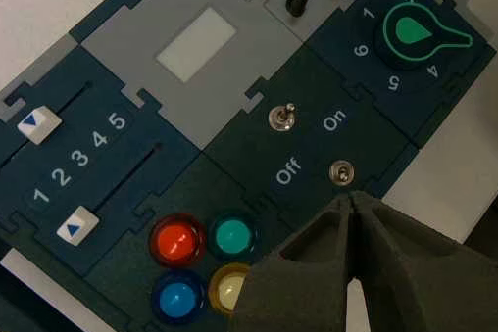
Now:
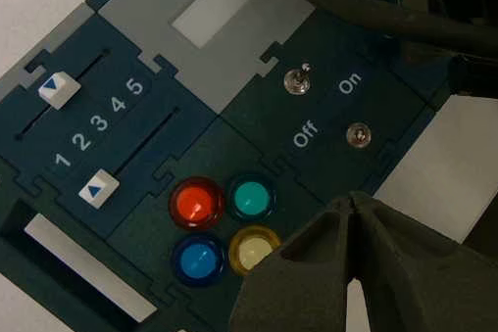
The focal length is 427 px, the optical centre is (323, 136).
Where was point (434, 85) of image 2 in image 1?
[418, 123]
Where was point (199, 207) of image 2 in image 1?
[180, 244]
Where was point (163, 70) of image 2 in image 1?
[146, 104]
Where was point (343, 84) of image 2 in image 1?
[328, 121]
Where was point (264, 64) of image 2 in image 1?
[248, 99]
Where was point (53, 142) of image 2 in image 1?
[31, 177]
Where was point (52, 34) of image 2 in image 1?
[34, 66]
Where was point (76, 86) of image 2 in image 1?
[57, 122]
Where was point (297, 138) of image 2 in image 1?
[280, 175]
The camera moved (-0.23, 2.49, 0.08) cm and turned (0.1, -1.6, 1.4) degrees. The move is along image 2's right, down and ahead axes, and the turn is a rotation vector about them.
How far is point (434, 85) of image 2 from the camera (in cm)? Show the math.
Match in image 1: (418, 123)
Lens distortion: small
With the camera's turn undone = (418, 123) rotated by (-0.1, 1.6, -1.4) degrees = (430, 121)
Parallax in y = 121 - 85 = 36 px
Pixels from centre = 121 - 136 = -15 px
Depth = (focal length * move down - pixels from centre * move ahead) / parallax = (427 * 2.49 - (-15) * 0.08) / 36 = (1063.23 - (-1.2)) / 36 = 1064.43 / 36 = 29.6 cm
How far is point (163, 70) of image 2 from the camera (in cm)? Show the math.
Match in image 1: (146, 104)
Lens distortion: small
With the camera's turn undone = (146, 104) rotated by (-0.1, 1.6, -1.4) degrees = (159, 109)
Parallax in y = 109 - 70 = 39 px
Pixels from centre = 109 - 136 = -27 px
Depth = (focal length * move down - pixels from centre * move ahead) / parallax = (427 * 2.49 - (-27) * 0.08) / 39 = (1063.23 - (-2.16)) / 39 = 1065.39 / 39 = 27.3 cm
